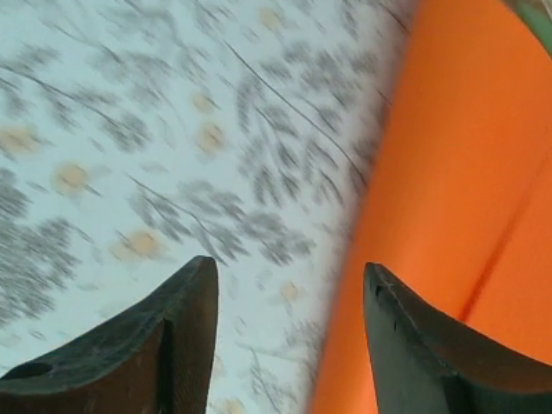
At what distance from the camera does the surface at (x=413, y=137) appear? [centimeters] 27.8
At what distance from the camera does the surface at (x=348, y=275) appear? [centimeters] 31.2
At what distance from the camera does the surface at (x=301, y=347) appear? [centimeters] 32.6
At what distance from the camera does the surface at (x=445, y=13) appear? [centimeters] 26.3
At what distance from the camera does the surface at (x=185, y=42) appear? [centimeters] 25.8
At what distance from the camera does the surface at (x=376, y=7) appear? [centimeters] 29.5
